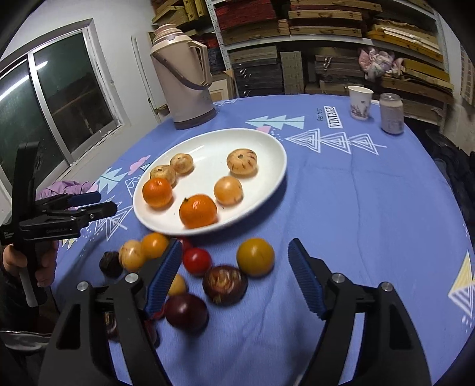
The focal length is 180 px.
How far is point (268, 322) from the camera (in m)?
0.133
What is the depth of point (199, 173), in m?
0.320
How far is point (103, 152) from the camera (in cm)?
111.1
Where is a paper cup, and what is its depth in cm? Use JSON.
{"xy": [360, 95], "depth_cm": 32.4}
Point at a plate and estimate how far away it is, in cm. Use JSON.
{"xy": [210, 149], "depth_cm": 36.8}
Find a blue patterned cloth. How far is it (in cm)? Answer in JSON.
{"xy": [363, 196], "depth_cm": 20.6}
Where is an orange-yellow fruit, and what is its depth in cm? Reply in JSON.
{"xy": [198, 210], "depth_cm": 20.0}
